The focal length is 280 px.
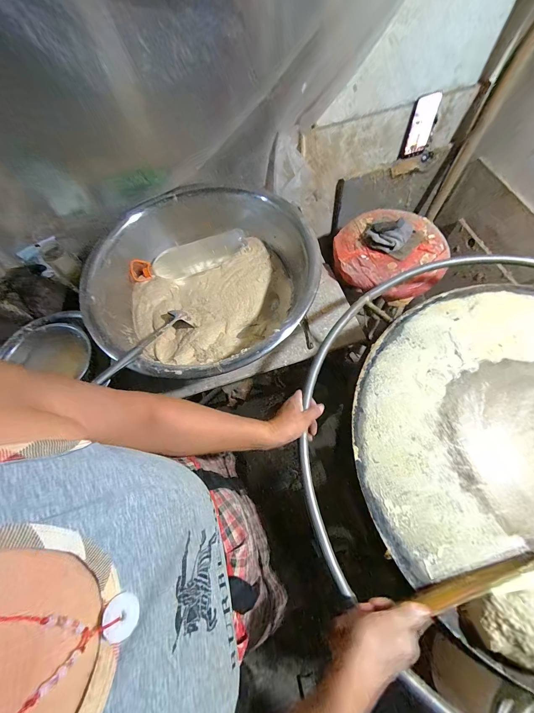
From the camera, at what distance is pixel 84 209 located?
2.792 feet

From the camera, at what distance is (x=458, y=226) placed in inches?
42.19

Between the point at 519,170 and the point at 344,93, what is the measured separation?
58.0cm

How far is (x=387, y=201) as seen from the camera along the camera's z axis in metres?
1.07

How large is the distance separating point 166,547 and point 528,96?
4.265 ft

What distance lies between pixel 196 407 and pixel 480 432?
0.47m

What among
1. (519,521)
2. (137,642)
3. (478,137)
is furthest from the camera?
(478,137)

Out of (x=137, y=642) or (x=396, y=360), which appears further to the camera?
(x=396, y=360)

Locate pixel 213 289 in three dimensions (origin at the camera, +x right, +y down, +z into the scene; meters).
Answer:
(-0.164, -0.203, 0.865)

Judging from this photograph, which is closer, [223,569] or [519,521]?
[223,569]

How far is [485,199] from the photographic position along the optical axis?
95.7cm

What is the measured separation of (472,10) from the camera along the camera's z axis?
2.277 feet

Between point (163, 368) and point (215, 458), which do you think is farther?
point (215, 458)

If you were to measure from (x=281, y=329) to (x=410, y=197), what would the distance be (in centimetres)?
86.9

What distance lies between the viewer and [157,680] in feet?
0.61

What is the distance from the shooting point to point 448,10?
67.4 centimetres

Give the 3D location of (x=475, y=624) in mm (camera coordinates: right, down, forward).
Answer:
(273, 351, 374)

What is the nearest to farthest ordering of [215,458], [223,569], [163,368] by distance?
[223,569]
[163,368]
[215,458]

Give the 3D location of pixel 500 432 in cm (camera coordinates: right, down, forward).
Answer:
(39.4, 12.8, 48.1)

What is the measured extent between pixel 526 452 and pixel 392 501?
23.7 centimetres

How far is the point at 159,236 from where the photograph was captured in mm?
868

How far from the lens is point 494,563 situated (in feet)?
1.35

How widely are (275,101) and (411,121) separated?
0.45 meters
